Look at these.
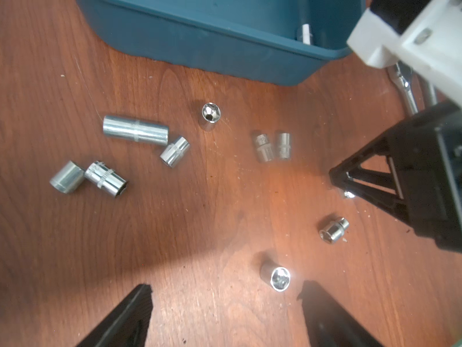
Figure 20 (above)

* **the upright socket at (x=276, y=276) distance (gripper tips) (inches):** 3.8
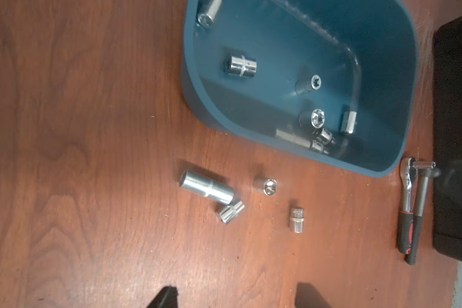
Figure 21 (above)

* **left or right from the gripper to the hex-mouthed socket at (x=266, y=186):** right
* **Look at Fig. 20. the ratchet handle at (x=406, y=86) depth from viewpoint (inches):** 10.4
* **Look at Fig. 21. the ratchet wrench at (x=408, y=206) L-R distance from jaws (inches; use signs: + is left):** -11.2
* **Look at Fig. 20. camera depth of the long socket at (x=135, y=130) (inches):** 6.0
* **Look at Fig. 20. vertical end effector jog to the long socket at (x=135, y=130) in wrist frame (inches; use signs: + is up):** 1.9
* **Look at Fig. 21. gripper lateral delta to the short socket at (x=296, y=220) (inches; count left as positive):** -2.5
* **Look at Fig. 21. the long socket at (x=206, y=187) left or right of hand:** left
